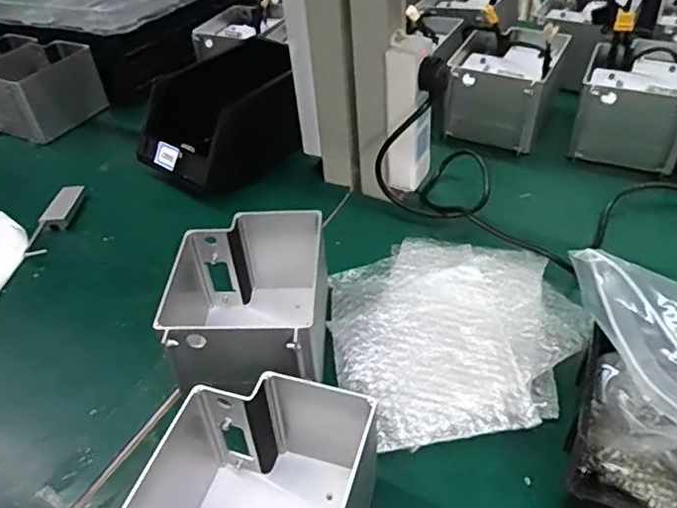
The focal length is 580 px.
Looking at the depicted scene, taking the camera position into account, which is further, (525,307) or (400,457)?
(525,307)

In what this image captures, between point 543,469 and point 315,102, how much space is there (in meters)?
0.46

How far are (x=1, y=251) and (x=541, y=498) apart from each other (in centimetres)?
63.1

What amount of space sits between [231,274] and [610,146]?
0.50 m

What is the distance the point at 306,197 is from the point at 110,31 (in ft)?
1.55

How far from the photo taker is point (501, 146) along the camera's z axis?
30.49 inches

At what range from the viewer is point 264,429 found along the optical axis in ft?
1.46

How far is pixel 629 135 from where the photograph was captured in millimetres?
716

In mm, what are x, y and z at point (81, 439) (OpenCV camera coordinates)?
(-227, 163, 501)

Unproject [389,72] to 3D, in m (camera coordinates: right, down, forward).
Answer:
(0.053, -0.190, 0.606)

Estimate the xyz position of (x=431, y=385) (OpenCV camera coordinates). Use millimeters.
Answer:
(79, 113, 498)

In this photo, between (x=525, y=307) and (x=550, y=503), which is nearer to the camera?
(x=550, y=503)

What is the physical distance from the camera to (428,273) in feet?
1.97

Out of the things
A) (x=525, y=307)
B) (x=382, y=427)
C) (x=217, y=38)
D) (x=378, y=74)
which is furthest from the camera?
(x=217, y=38)

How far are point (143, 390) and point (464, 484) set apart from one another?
0.29 m

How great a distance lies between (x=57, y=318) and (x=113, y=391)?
5.36 inches

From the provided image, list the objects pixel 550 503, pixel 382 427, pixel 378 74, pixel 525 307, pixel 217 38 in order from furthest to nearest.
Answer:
pixel 217 38, pixel 378 74, pixel 525 307, pixel 382 427, pixel 550 503

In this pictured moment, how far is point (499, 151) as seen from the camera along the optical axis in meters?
0.79

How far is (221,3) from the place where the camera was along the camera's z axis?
1053 mm

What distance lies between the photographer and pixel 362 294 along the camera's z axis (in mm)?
584

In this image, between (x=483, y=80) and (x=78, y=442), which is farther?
(x=483, y=80)

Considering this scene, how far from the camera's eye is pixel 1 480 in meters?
0.48

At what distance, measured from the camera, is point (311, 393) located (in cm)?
47.8
